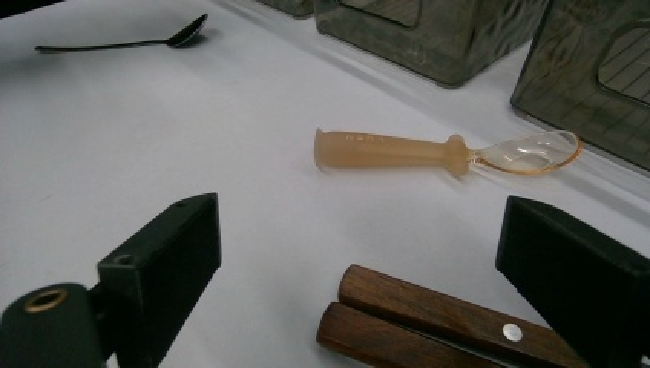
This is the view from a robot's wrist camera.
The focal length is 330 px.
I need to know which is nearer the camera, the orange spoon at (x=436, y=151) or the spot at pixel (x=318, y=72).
the orange spoon at (x=436, y=151)
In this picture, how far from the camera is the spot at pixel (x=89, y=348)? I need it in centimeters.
4.5 centimeters
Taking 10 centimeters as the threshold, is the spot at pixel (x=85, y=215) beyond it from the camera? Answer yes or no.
yes
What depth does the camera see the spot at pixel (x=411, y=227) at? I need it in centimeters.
15.4 centimeters
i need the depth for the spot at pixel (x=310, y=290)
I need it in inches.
5.5 inches
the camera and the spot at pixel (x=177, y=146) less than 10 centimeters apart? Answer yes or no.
no
